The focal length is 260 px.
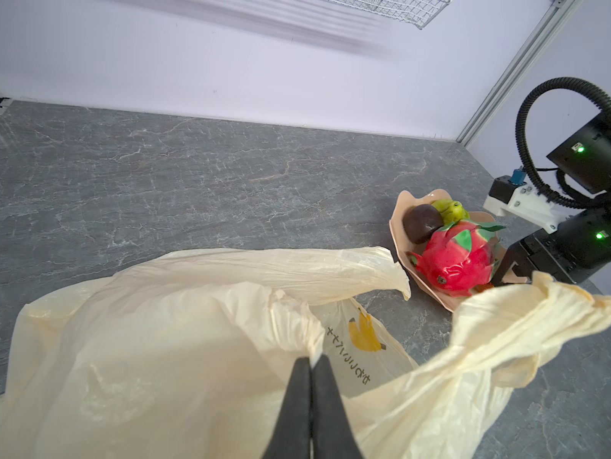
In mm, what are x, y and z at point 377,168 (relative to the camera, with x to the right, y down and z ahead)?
(173, -138, 621)

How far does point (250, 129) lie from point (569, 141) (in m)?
0.532

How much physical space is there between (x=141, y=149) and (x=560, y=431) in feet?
2.478

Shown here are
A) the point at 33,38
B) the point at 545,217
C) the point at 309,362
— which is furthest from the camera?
the point at 33,38

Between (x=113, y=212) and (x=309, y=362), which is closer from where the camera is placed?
(x=309, y=362)

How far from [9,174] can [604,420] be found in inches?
36.17

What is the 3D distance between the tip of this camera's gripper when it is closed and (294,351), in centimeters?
2.7

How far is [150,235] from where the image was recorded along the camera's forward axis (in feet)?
1.212

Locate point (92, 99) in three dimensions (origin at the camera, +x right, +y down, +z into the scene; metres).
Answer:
(-0.428, -0.244, 0.514)

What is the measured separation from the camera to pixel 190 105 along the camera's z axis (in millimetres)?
570

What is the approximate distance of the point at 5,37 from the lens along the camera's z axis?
1.406ft

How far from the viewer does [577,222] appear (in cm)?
29.5

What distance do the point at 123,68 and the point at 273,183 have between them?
1.186 ft

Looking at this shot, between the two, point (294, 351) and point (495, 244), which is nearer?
point (294, 351)

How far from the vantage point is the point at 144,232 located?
370 millimetres

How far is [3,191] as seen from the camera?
14.02 inches

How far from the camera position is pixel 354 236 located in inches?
18.39

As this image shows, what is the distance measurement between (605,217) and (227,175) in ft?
1.691

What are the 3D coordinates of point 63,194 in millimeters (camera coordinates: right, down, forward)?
(-354, -48, 375)

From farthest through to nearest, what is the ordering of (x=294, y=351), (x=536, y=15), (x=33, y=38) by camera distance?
(x=536, y=15)
(x=33, y=38)
(x=294, y=351)

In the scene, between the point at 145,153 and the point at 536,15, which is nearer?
the point at 145,153

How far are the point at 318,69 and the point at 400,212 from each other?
14.73 inches

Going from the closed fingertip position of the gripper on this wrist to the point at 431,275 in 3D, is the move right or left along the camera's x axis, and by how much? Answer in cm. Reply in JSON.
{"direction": "right", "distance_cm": 19.2}

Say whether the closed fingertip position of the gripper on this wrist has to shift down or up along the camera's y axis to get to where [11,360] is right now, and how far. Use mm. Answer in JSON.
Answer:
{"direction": "down", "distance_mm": 50}

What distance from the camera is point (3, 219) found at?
33.3 centimetres

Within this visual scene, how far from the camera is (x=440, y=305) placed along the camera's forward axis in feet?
1.374

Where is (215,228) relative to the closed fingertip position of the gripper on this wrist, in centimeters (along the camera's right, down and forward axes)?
(-13.9, -5.1, 30.9)
